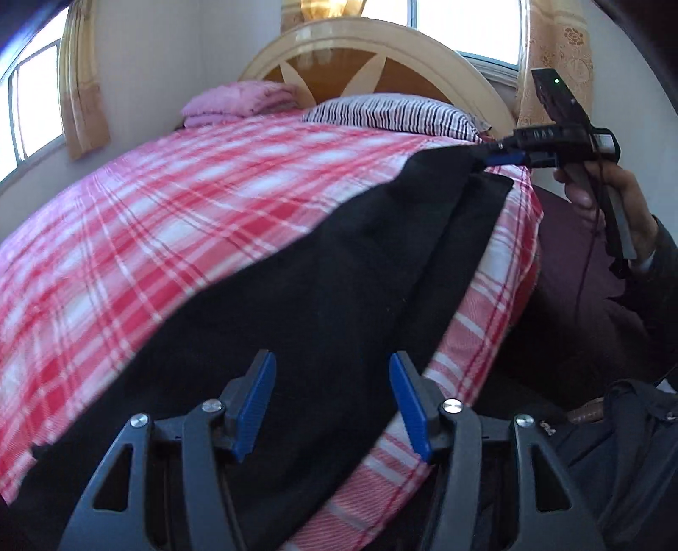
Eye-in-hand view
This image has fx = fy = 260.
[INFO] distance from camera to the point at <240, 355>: 162mm.
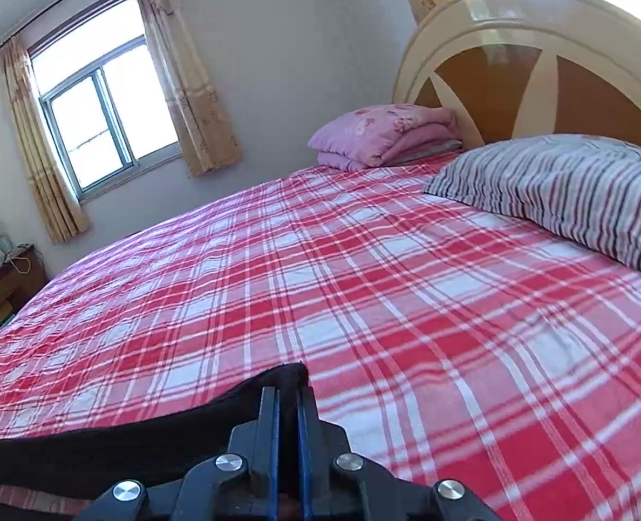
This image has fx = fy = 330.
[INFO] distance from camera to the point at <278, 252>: 619mm.
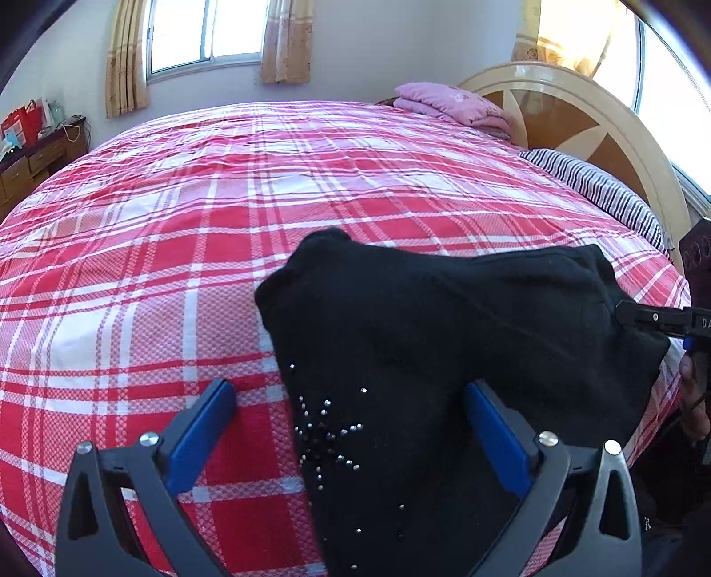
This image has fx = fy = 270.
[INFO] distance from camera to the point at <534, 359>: 105mm.
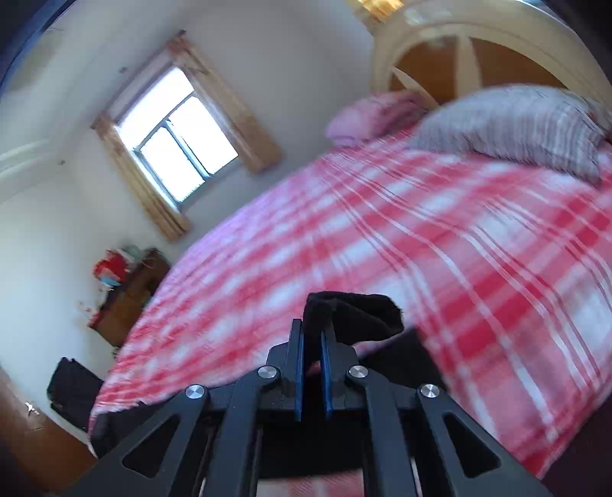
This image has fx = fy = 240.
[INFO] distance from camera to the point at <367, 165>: 748mm.
